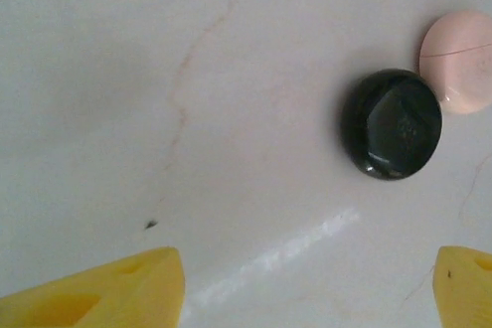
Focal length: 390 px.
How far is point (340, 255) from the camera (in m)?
0.181
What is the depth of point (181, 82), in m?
0.140
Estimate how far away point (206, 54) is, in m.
0.143
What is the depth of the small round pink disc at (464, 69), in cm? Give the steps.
Actual span: about 4.7 cm
Edge pixels: (464, 11), (464, 113)
Span in pixels = 113 - 11 = 102 px
Distance = focal length * actual span / span in pixels = 390 * 4.7 / 102 = 18.0 cm
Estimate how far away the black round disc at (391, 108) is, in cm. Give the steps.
Actual span: about 4.6 cm
Edge pixels: (391, 70), (391, 179)
Span in pixels = 179 - 70 = 109 px
Distance = focal length * actual span / span in pixels = 390 * 4.6 / 109 = 16.5 cm
